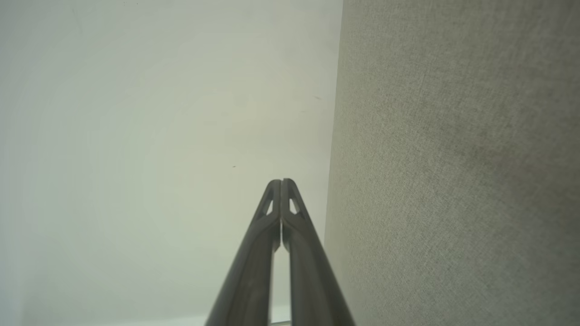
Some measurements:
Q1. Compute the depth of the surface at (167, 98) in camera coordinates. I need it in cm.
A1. 38 cm

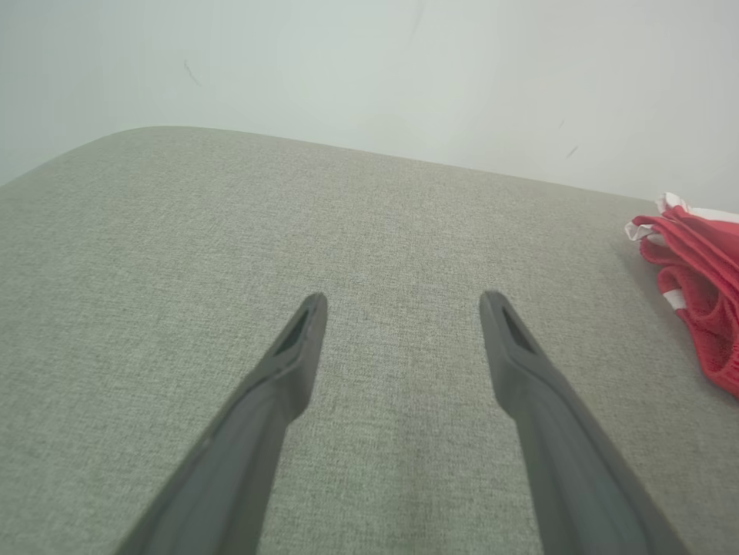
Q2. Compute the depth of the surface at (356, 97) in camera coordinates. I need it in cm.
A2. 57 cm

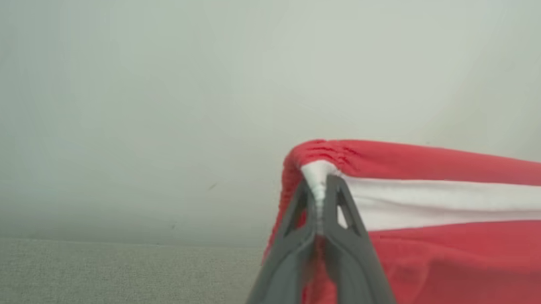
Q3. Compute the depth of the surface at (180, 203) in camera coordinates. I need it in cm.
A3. 55 cm

